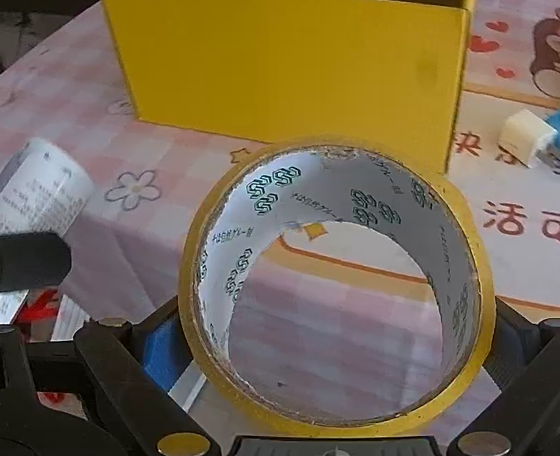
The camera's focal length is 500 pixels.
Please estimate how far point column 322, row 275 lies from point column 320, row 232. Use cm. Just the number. 3.0
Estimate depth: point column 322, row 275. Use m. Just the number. 0.275
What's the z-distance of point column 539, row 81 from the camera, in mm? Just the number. 372
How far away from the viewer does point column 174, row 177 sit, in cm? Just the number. 33.5
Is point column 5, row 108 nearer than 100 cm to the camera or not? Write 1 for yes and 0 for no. 1
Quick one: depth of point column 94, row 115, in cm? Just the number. 39.3
